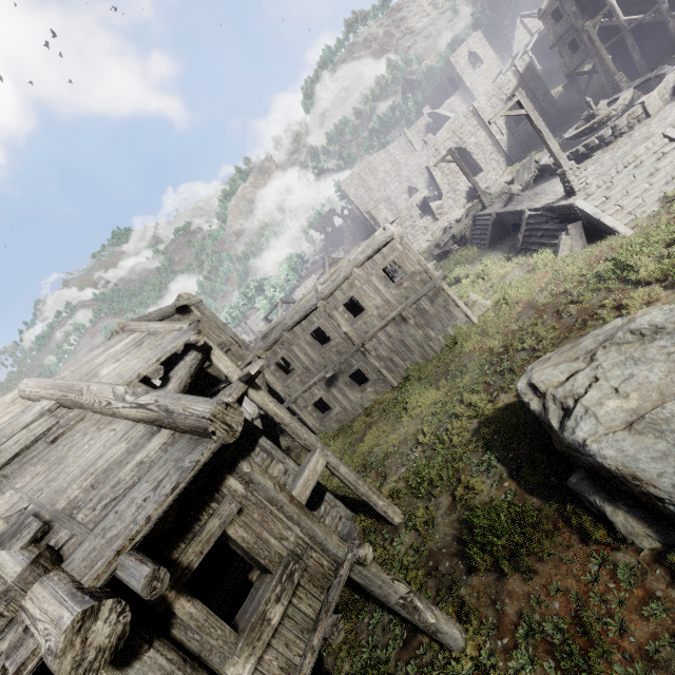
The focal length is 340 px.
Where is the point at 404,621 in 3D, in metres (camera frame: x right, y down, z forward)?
(1.42, 6.02, 7.15)

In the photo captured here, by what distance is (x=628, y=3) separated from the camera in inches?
1043

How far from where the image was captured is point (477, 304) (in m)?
15.7

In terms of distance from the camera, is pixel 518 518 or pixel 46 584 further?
pixel 518 518

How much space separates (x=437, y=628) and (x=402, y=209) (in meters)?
48.5

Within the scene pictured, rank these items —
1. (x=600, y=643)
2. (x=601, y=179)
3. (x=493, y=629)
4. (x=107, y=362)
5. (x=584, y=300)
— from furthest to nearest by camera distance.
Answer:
1. (x=601, y=179)
2. (x=584, y=300)
3. (x=107, y=362)
4. (x=493, y=629)
5. (x=600, y=643)

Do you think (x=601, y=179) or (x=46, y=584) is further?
(x=601, y=179)

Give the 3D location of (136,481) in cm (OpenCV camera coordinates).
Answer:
(-244, 175, 409)

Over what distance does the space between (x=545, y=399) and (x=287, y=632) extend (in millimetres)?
5977

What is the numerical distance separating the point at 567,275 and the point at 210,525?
14.3 meters

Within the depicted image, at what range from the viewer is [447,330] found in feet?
50.0

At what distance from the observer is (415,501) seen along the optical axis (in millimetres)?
9562

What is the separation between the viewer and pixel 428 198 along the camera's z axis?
1626 inches

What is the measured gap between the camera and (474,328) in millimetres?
14945

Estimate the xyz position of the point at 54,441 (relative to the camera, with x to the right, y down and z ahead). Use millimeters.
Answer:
(-4507, 1653, 5371)

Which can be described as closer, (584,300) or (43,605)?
(43,605)

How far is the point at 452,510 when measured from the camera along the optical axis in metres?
8.41

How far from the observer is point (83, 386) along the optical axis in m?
6.05

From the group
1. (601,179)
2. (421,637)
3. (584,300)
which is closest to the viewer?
(421,637)

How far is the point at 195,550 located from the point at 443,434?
8476 millimetres

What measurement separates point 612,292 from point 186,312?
43.4 ft

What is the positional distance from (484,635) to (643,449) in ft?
13.6

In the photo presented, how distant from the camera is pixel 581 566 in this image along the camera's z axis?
5734 mm
